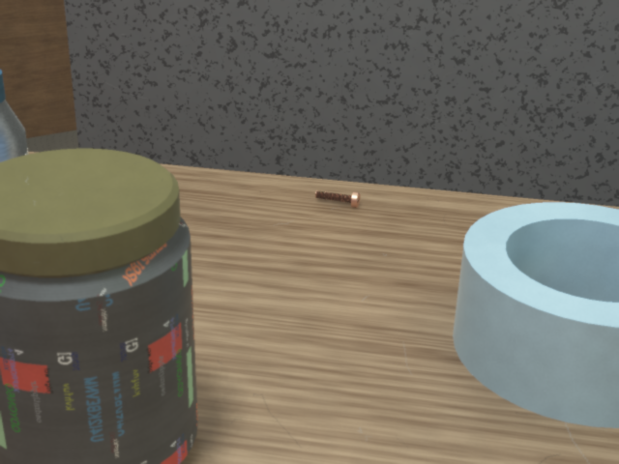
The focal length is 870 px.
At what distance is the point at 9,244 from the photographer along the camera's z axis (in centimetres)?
25.8

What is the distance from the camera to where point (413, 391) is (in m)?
0.370

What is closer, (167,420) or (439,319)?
(167,420)

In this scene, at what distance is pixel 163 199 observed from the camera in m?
0.281

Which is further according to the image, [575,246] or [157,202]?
[575,246]

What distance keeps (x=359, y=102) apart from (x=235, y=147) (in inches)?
5.69

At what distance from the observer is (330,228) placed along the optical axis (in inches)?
19.89

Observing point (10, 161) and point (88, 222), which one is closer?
point (88, 222)

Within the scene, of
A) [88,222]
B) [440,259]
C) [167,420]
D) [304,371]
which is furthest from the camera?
[440,259]

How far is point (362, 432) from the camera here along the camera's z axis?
34.6cm

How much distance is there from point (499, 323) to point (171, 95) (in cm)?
63.7

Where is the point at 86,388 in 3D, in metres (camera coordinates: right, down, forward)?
(-0.071, 0.050, 0.278)

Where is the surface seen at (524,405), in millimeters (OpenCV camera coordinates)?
(89, 72, 361)

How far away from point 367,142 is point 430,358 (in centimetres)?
54.0

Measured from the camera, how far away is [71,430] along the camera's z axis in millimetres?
284

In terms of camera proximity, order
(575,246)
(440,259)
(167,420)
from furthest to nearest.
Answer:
1. (440,259)
2. (575,246)
3. (167,420)

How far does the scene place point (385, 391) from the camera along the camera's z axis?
1.212ft

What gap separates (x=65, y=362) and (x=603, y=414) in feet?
0.693

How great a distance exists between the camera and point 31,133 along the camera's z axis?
10.125 ft

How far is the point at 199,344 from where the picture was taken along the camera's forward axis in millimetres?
397

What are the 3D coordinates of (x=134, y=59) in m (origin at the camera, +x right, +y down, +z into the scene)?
(-0.183, -0.181, 0.914)

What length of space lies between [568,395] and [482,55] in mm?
558

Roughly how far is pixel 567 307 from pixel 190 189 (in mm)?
277
